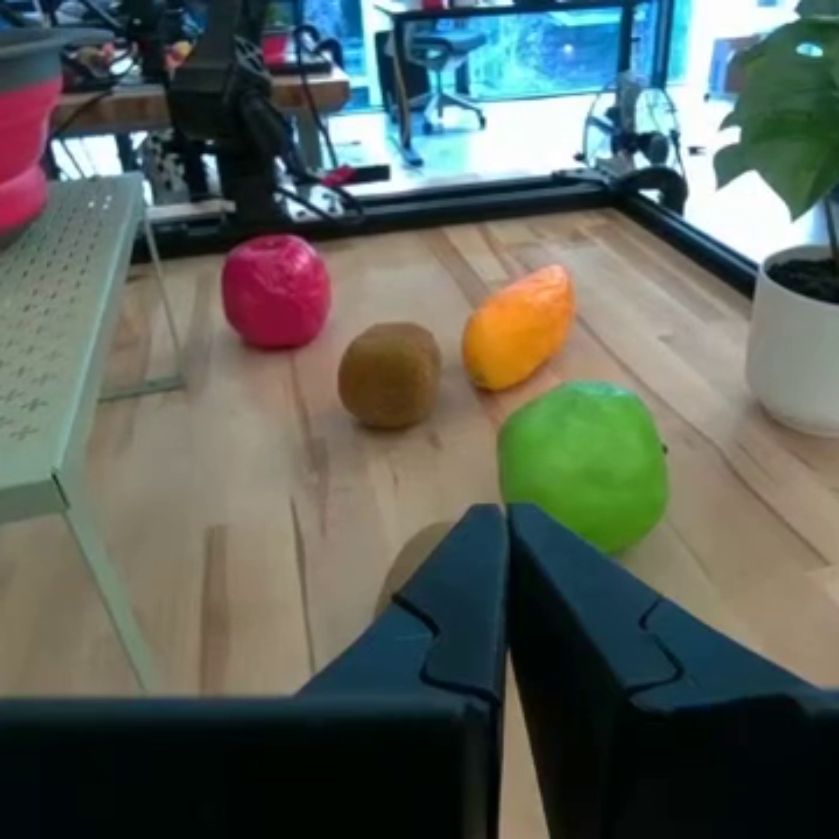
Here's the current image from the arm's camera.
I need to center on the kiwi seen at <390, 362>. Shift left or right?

Left.

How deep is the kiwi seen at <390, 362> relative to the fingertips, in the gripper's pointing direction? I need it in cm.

Approximately 30.9 cm.

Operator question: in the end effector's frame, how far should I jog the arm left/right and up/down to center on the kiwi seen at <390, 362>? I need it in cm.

Left by 4.1 cm, then down by 6.5 cm.

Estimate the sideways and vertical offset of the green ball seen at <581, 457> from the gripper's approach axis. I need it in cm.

Right by 4.5 cm, then down by 6.9 cm.

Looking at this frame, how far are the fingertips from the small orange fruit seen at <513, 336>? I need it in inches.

Approximately 14.2 in.

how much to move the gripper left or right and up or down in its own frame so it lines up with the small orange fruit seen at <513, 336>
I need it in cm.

Right by 3.1 cm, then down by 6.2 cm.

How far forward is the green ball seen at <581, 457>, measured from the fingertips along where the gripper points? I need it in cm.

Approximately 18.8 cm.

